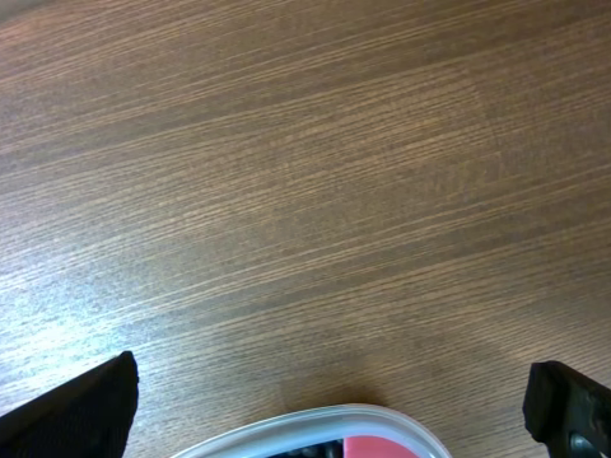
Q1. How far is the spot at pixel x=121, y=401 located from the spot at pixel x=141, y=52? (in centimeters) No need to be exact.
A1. 25 cm.

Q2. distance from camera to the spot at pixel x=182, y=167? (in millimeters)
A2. 268 mm.

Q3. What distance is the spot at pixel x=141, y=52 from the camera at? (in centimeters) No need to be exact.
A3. 28 cm.

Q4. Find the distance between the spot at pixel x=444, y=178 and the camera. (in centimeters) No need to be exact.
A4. 24 cm.

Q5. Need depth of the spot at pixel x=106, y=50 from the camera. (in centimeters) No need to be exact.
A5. 28 cm.

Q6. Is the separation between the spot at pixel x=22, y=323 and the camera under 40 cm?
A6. Yes.

